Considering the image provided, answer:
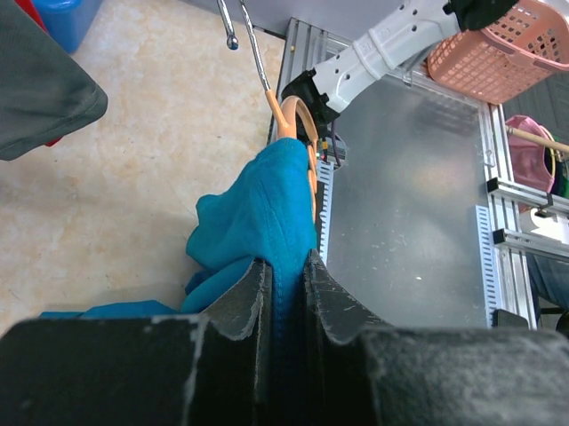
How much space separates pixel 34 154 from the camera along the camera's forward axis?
1.637ft

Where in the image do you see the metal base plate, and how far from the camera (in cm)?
[409,222], 67.7 cm

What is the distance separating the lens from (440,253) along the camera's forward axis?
26.60 inches

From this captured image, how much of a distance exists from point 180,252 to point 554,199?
0.84 metres

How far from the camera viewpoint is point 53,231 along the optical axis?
1.554ft

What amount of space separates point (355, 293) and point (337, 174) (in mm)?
223

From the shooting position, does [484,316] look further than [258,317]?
Yes

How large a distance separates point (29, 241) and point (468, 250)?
0.75 meters

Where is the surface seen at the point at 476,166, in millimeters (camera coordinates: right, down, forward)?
(432, -109, 797)

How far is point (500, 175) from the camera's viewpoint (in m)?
0.81

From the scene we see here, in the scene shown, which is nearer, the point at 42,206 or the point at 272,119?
the point at 42,206

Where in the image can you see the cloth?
(262, 209)

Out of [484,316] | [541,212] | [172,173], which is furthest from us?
[541,212]

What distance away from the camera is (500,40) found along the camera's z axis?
702mm

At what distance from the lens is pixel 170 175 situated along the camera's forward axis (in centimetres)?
55.6

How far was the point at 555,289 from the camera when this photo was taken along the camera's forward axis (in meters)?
0.96

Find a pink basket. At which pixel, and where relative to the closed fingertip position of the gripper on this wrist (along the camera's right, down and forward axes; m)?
(507,44), offset (0.448, -0.367, 0.557)

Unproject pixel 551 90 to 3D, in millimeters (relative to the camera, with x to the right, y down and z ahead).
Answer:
(1861, -870, 2434)

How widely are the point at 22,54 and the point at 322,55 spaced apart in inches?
25.42

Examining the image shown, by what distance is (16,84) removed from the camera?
23.6 cm
